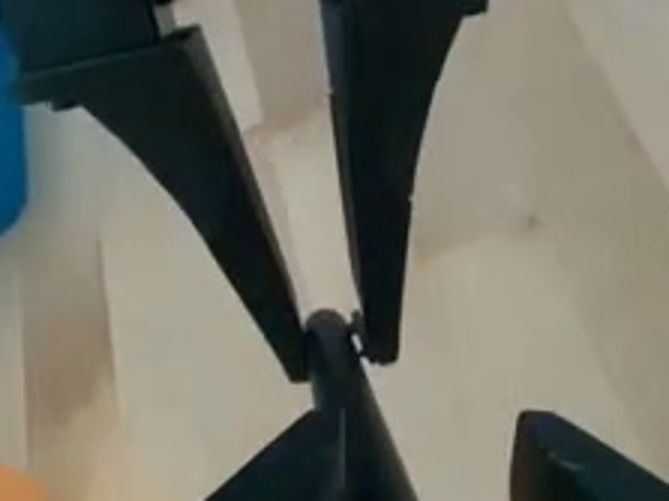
viewer distance to the point at (334,493):
8.6 cm.
farther target (the point at (160,358), the point at (583,313)):
The point at (160,358).
the point at (49,247)-the point at (448,448) closer to camera:
The point at (448,448).
depth at the point at (574,109):
38.4 cm.
distance from camera to the point at (112,430):
40.2 cm.
range the point at (112,430) to the point at (49,247):
11.7 cm.
